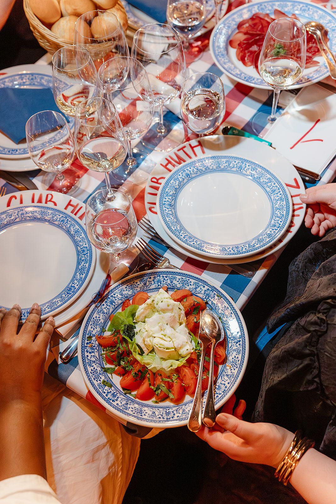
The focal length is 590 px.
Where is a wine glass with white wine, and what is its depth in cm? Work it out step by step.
Pixel: (282, 57)
Opposite edges: (270, 122), (289, 17)
Size in the image = √((289 − 270)² + (122 − 17)²) = 107 px
Physical size ≈ 19.8 cm
Depth = focal length × physical size ÷ size in the image = 590 × 19.8 ÷ 107 = 109.2 cm
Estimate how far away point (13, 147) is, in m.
1.114
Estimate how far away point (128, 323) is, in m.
0.902
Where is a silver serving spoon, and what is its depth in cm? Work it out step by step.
Pixel: (198, 393)
Opposite edges: (194, 432), (206, 310)
Size in the image = √((206 − 194)² + (432 − 310)²) = 123 px
Physical size ≈ 17.4 cm
Depth = focal length × physical size ÷ size in the image = 590 × 17.4 ÷ 123 = 83.5 cm
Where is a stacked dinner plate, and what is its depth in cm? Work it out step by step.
Pixel: (225, 199)
Opposite edges: (145, 196), (304, 205)
Size in the image = √((304 − 145)² + (205 − 196)²) = 159 px
Physical size ≈ 27.7 cm
Depth = focal length × physical size ÷ size in the image = 590 × 27.7 ÷ 159 = 102.8 cm
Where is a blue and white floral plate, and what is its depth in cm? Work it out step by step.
Pixel: (147, 408)
Opposite edges: (84, 379), (240, 315)
Size in the image = √((240 − 84)² + (379 − 315)²) = 169 px
Physical size ≈ 25.2 cm
Depth = focal length × physical size ÷ size in the image = 590 × 25.2 ÷ 169 = 88.0 cm
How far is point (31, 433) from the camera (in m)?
0.875
